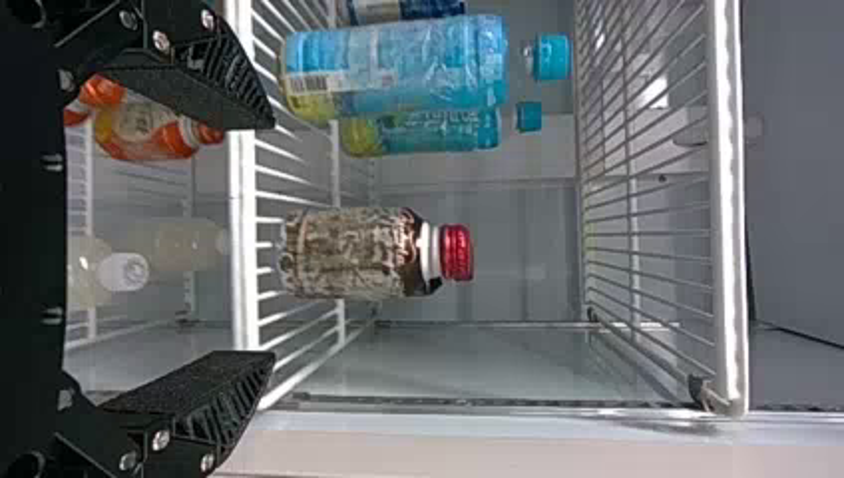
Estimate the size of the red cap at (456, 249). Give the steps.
True size ≈ 3.7 cm
Edge pixels: (456, 226), (456, 279)
Size in the image = 279 − 226 = 53 px
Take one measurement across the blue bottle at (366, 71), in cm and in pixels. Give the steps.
True size ≈ 16.0 cm
Edge pixels: (279, 79), (505, 59)
Size in the image = √((505 − 279)² + (79 − 59)²) = 227 px
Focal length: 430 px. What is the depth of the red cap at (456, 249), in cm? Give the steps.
Distance from the camera = focal length × true size ÷ size in the image = 430 × 3.7 ÷ 53 = 30.0 cm
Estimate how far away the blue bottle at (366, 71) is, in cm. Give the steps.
Distance from the camera = focal length × true size ÷ size in the image = 430 × 16.0 ÷ 227 = 30.3 cm
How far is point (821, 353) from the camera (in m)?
0.391
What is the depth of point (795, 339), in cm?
44.5
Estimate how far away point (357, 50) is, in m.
0.302
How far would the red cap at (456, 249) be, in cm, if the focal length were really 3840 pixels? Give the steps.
Distance from the camera = focal length × true size ÷ size in the image = 3840 × 3.7 ÷ 53 = 268.1 cm
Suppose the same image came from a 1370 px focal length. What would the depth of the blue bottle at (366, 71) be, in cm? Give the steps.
Distance from the camera = focal length × true size ÷ size in the image = 1370 × 16.0 ÷ 227 = 96.6 cm
